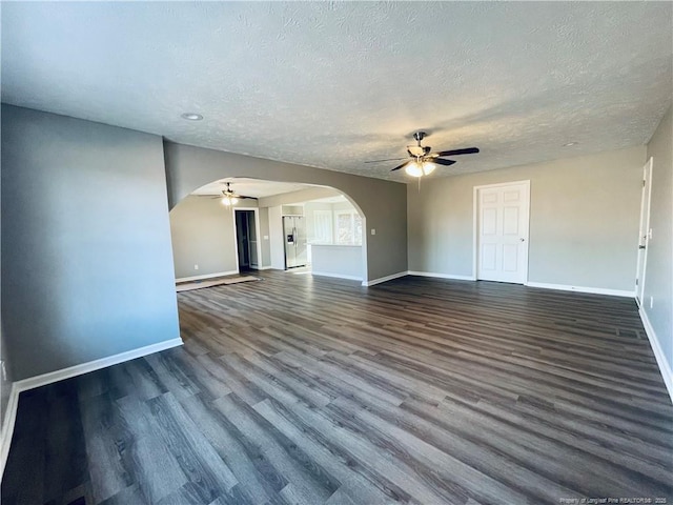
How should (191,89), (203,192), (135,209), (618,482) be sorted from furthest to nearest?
(203,192), (135,209), (191,89), (618,482)

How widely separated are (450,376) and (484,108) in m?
2.51

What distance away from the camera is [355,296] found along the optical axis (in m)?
5.72

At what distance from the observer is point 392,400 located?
90.8 inches

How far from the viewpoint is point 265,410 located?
2.23m

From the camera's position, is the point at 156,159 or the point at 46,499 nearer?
the point at 46,499

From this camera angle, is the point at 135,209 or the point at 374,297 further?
the point at 374,297

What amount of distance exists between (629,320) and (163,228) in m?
5.95

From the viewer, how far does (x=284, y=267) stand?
962 cm

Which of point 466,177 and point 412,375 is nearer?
point 412,375

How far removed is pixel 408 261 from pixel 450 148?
12.9 ft

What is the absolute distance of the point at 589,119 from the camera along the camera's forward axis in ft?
10.5

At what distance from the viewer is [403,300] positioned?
17.3 feet

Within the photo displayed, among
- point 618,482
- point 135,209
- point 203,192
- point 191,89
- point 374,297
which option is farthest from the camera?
point 203,192

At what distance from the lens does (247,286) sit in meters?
7.04

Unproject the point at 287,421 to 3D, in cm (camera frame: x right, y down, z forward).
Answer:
(-35, 121, 210)

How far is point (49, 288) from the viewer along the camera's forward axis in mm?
2721

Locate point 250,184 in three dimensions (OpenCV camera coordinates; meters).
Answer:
(-2.00, -1.58, 6.84)

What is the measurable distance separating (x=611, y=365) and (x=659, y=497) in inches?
62.5

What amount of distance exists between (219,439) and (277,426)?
0.38m

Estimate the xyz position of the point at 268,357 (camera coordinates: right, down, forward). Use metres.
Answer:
(-0.73, 1.13, 3.16)

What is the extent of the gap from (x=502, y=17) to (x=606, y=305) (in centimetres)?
478

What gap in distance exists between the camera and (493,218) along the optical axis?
630 cm
